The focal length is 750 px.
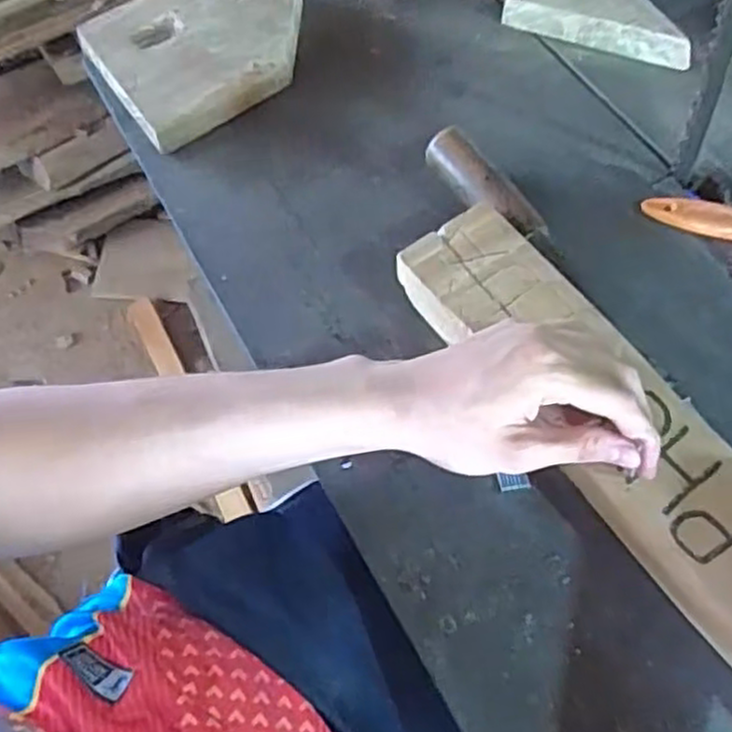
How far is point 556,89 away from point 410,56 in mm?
119

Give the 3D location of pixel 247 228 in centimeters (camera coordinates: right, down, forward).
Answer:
(-8.2, -9.7, 52.7)

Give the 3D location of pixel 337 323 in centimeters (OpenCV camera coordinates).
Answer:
(-1.8, -2.8, 48.7)

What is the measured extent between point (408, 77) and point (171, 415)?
0.350 meters

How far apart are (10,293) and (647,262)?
4.071ft

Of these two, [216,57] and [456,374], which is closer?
[456,374]

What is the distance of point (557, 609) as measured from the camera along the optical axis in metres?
0.397

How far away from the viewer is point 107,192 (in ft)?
4.383

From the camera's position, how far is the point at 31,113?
52.93 inches

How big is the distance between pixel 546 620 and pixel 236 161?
38.1 centimetres

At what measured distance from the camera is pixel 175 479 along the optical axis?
38.4cm

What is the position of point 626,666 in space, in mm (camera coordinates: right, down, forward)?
(135, 155, 382)

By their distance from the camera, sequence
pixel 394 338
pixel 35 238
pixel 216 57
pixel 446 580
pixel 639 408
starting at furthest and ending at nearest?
1. pixel 35 238
2. pixel 216 57
3. pixel 394 338
4. pixel 446 580
5. pixel 639 408

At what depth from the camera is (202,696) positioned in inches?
14.71

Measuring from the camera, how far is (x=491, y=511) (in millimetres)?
422

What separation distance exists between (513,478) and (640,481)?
0.070 meters

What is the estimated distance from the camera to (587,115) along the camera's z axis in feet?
1.815

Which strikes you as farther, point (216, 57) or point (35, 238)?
point (35, 238)

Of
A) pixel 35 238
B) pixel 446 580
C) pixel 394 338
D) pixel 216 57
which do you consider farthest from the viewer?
pixel 35 238

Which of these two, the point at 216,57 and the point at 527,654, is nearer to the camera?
the point at 527,654

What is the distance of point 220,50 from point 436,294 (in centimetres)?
28.1

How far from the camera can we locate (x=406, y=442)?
381mm

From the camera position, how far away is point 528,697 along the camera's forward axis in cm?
37.9
